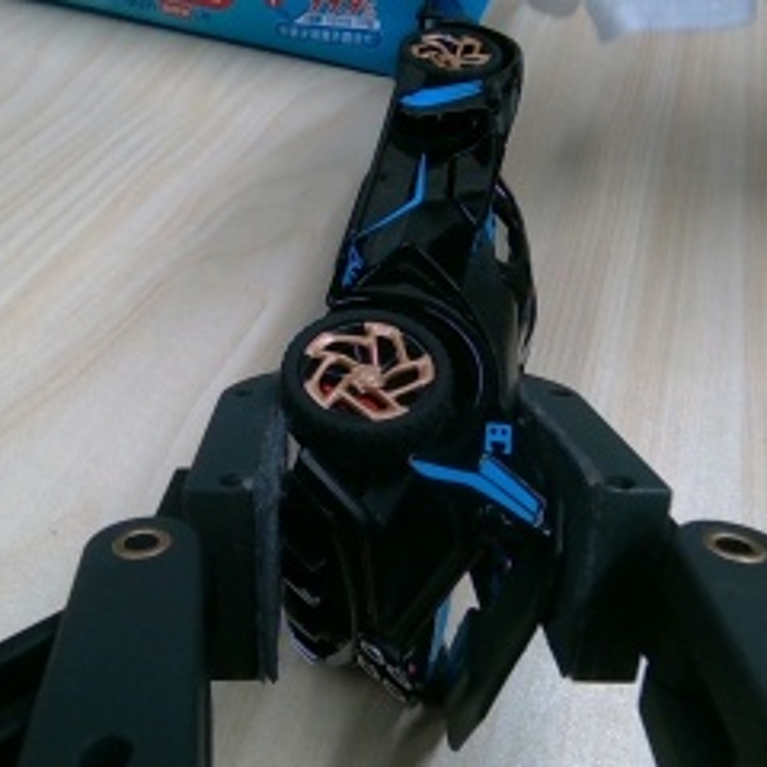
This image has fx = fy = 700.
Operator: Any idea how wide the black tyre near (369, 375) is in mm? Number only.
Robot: 19
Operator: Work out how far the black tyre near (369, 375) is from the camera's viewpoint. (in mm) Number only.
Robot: 79
